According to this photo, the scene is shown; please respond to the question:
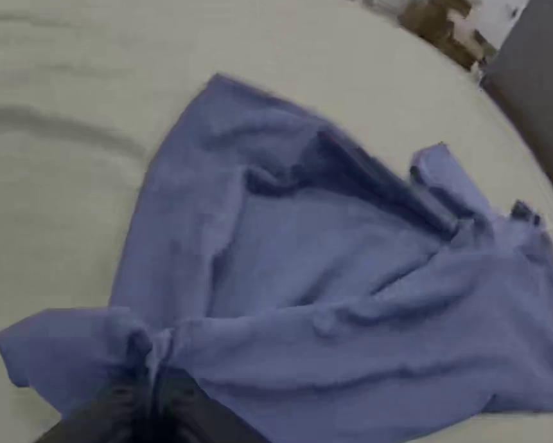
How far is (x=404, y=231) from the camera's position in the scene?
34.9cm

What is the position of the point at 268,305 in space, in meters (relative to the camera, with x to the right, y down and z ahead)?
(-0.003, 0.053, 0.232)

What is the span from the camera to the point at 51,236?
0.620 feet

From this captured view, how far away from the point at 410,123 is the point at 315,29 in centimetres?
28.6

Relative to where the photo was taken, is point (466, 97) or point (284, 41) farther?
point (466, 97)

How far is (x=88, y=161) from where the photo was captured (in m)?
0.236

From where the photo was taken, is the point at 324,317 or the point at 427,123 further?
the point at 427,123

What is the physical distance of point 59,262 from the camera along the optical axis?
18.3 centimetres

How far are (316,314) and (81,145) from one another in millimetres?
207

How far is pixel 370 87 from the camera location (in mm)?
584

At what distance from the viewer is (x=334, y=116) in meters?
0.450

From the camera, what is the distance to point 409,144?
50.5 cm

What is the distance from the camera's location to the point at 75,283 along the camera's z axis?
182 mm

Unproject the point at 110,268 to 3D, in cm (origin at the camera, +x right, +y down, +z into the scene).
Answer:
(-9.6, 2.9, 19.8)

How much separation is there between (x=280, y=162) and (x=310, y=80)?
227 mm

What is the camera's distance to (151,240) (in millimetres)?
221

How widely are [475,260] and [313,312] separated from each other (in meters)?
0.172

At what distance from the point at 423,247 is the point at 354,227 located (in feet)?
0.345

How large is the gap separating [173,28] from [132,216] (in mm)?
331

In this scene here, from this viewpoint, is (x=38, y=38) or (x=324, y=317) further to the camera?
(x=38, y=38)

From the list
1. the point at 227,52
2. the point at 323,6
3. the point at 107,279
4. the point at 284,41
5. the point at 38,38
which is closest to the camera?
the point at 107,279

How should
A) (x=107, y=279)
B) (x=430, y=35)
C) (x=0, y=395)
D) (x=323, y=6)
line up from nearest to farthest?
1. (x=0, y=395)
2. (x=107, y=279)
3. (x=323, y=6)
4. (x=430, y=35)

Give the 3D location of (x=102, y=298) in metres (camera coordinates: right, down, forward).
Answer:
(-0.095, 0.045, 0.185)
